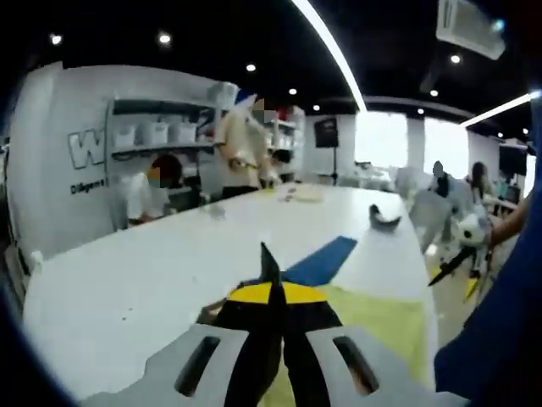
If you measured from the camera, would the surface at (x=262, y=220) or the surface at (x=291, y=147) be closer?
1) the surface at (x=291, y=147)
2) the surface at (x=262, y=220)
2
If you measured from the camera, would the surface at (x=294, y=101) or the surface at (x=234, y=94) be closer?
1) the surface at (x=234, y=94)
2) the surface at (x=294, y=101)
1
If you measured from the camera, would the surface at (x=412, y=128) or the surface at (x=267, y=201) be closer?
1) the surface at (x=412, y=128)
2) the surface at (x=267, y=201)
2
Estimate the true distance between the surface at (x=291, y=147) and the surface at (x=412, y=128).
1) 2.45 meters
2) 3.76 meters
2
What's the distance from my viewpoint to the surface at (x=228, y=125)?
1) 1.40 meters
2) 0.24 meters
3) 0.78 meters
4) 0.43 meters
1
